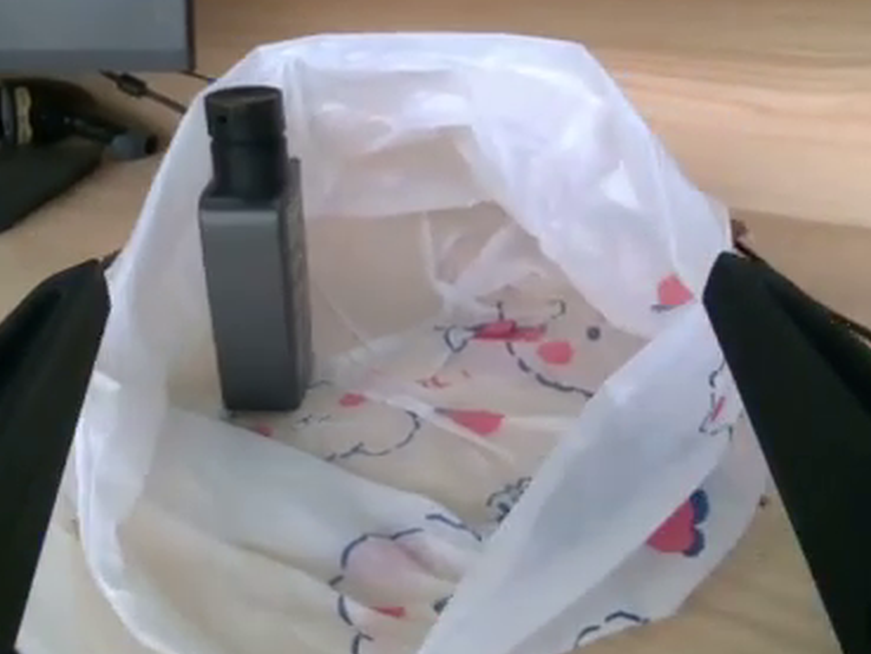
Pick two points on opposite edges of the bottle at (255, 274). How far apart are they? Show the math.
True size: about 14.0 cm
Edge pixels: (239, 87), (267, 412)
Size in the image = sqrt((267 - 239)^2 + (412 - 87)^2) = 326 px
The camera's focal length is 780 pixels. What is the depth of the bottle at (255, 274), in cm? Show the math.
Depth = focal length * true size / size in the image = 780 * 14.0 / 326 = 33.5 cm
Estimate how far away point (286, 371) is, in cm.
34.2
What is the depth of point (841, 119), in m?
0.497
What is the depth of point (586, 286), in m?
0.383
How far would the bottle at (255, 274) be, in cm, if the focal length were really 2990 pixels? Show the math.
Depth = focal length * true size / size in the image = 2990 * 14.0 / 326 = 128.4 cm
